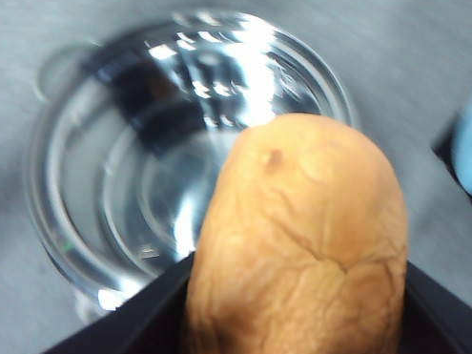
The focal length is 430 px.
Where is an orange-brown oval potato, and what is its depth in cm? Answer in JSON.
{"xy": [297, 283], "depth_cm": 8.5}
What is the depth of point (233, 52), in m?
0.373
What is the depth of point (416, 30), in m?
0.521
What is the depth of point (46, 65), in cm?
49.2
